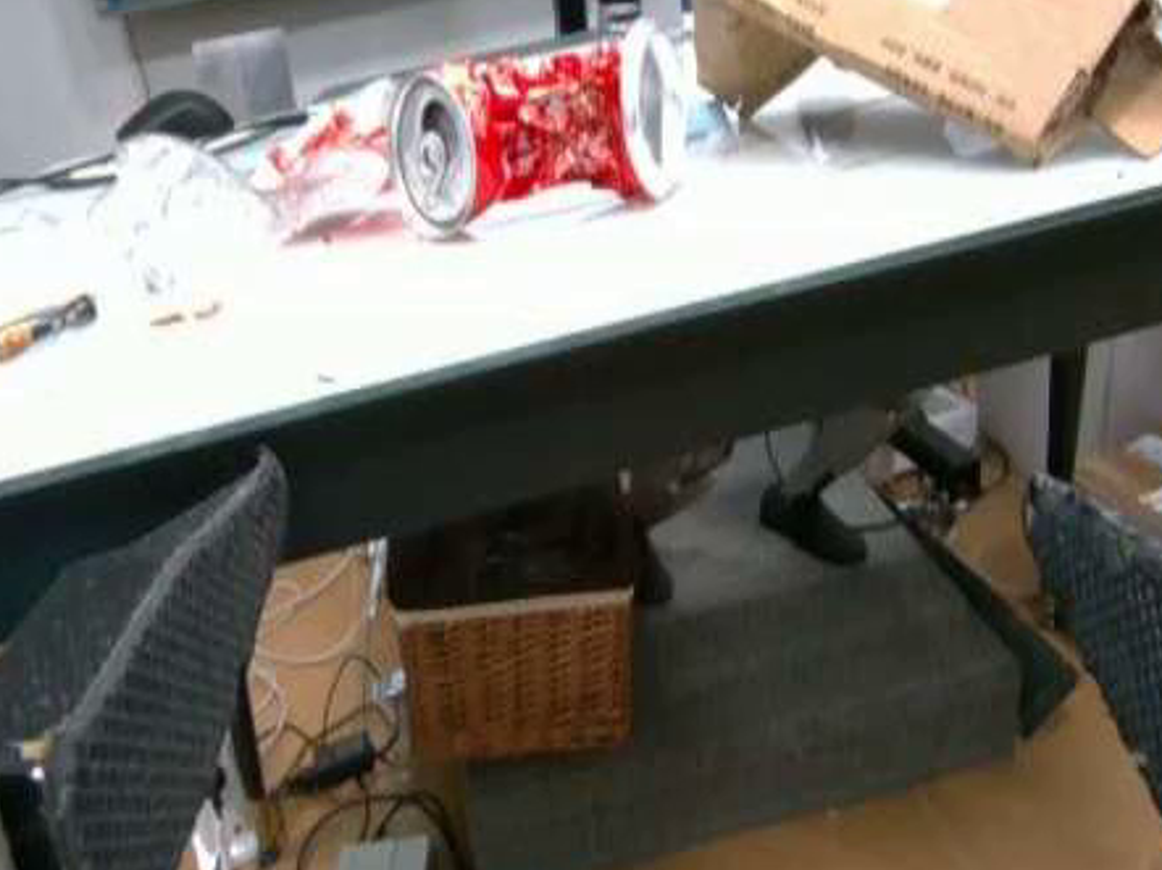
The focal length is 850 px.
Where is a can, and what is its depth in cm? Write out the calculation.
Position in the image: (485, 132)
Edges: (393, 157), (683, 104)
Apparent size = √((683 − 393)² + (157 − 104)²) = 295 px
Actual size ≈ 13.1 cm
Distance = focal length × actual size ÷ apparent size = 850 × 13.1 ÷ 295 = 37.7 cm
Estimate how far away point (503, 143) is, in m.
0.374
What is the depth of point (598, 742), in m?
1.152
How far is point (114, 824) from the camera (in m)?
0.076
